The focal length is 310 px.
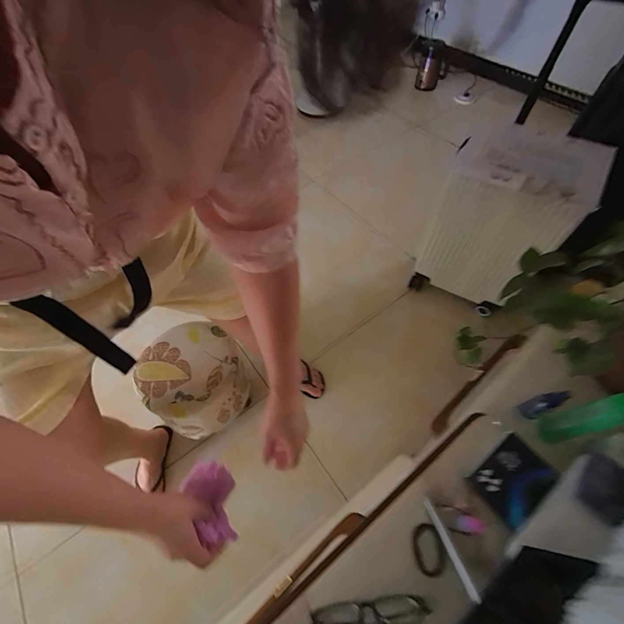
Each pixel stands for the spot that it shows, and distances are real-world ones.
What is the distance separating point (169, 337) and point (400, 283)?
934 millimetres

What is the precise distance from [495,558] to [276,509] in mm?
599

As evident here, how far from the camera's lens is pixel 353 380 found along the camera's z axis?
4.336ft

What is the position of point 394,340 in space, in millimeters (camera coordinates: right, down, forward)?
(350, 118, 1289)

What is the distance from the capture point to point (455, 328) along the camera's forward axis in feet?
3.69

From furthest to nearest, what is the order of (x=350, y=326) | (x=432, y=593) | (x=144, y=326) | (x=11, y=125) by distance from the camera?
(x=350, y=326)
(x=144, y=326)
(x=432, y=593)
(x=11, y=125)

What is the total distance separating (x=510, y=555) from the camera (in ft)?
1.28

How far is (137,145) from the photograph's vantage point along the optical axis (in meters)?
0.21

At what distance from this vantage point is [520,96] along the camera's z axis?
146.6 centimetres

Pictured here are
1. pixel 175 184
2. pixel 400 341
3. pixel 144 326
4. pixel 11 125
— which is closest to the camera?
pixel 11 125

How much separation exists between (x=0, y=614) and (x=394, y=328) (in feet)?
4.55

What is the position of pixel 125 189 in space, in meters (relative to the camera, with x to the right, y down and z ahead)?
(-0.143, -0.094, 0.233)

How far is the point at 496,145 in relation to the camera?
747 mm

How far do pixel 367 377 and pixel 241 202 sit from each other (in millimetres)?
1125

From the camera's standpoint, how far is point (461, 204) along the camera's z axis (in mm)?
842

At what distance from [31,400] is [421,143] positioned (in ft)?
6.26

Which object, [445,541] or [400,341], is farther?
[400,341]

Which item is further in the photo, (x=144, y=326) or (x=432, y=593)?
(x=144, y=326)

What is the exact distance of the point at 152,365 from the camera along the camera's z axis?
0.79m

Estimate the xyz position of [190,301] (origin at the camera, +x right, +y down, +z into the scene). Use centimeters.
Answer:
(-21.8, -1.9, 54.8)

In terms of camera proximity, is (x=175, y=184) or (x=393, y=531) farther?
(x=393, y=531)

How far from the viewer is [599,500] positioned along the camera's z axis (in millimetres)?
389

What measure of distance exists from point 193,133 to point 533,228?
30.81 inches
